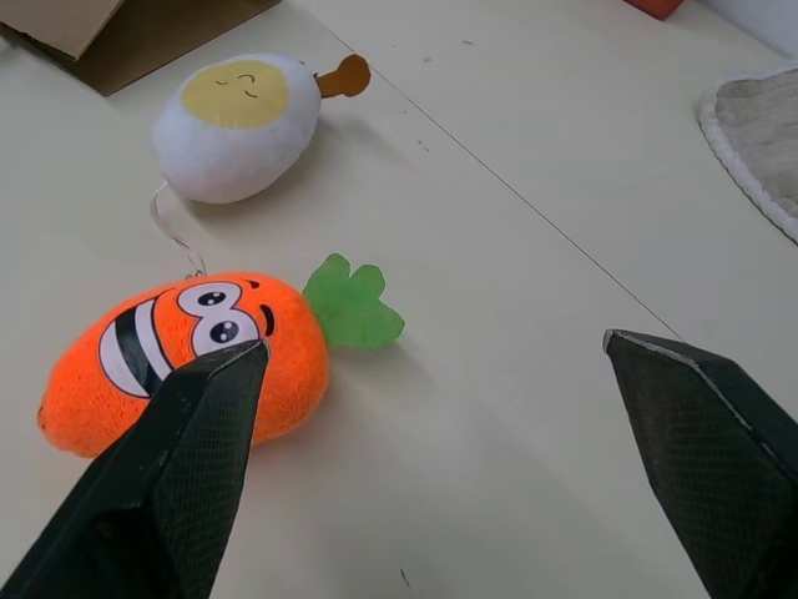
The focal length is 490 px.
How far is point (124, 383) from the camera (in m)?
0.154
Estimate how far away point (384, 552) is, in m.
0.187
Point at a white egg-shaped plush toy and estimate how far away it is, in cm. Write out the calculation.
Location: (240, 119)
Edges: (211, 66), (299, 154)
Size in the image = √((299 - 211)² + (154 - 66)²) = 124 px
True size ≈ 5.9 cm
Distance from the camera = focal length · true size / size in the image = 490 · 5.9 / 124 = 23.3 cm
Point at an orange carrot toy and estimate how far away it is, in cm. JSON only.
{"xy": [106, 377], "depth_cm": 15.4}
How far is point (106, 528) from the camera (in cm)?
5.6
